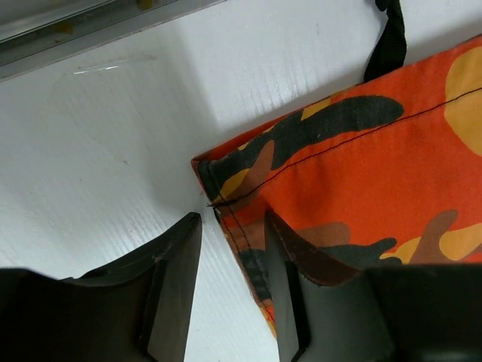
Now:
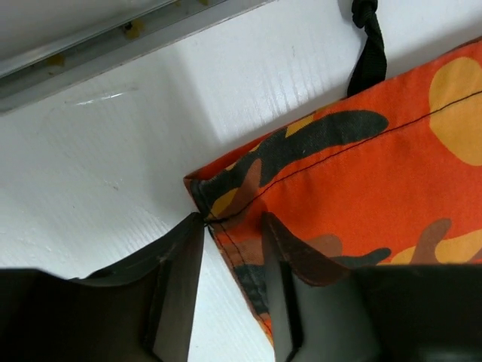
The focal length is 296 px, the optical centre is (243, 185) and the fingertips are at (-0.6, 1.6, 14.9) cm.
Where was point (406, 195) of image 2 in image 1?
[416, 185]
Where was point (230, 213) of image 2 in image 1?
[239, 195]
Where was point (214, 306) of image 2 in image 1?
[218, 289]
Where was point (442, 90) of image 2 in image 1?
[459, 79]
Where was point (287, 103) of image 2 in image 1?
[307, 83]
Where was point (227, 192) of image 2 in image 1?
[238, 172]
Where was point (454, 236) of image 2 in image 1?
[459, 227]
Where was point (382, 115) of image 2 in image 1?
[398, 102]
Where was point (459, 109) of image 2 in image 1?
[473, 100]
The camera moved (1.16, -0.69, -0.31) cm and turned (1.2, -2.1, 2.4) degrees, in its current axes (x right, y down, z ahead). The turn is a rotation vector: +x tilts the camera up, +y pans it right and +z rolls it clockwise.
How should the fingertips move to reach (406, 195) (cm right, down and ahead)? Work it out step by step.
In image 1: (416, 185)
Lens distortion: small
Without the rotation = (416, 185) rotated by (-1.2, 2.1, -2.4) degrees = (431, 184)
Disparity in x = 431 - 406 = 25 px
Pixels from centre = 431 - 243 = 188 px
Depth = (focal length * move right - pixels from centre * move ahead) / disparity = (296 * 1.16 - 188 * (-0.31)) / 25 = (343.36 - (-58.28)) / 25 = 401.64 / 25 = 16.1 cm
Right of the camera = (x - centre x) * depth / focal length = (406 - 243) * 16.1 / 296 = 8.9 cm
Down from the camera = (y - centre y) * depth / focal length = (195 - 185) * 16.1 / 296 = 0.5 cm
From the fingertips = (right, down, depth) - fingertips = (8.9, 0.5, 16.1) - (-0.6, 1.6, 14.9) = (9.5, -1.1, 1.2) cm
Between the fingers? no
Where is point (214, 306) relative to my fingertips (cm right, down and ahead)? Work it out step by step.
In image 1: (218, 289)
Lens distortion: small
Without the rotation = (218, 289) rotated by (-1.2, 2.1, -2.4) degrees = (233, 297)
Disparity in x = 233 - 214 = 19 px
Pixels from centre = 233 - 243 = -10 px
Depth = (focal length * move right - pixels from centre * move ahead) / disparity = (296 * 1.16 - (-10) * (-0.31)) / 19 = (343.36 - 3.1) / 19 = 340.26 / 19 = 17.9 cm
Right of the camera = (x - centre x) * depth / focal length = (214 - 243) * 17.9 / 296 = -1.8 cm
Down from the camera = (y - centre y) * depth / focal length = (306 - 185) * 17.9 / 296 = 7.3 cm
From the fingertips = (right, down, depth) - fingertips = (-1.8, 7.3, 17.9) - (-0.6, 1.6, 14.9) = (-1.2, 5.7, 3.0) cm
Between the fingers? no
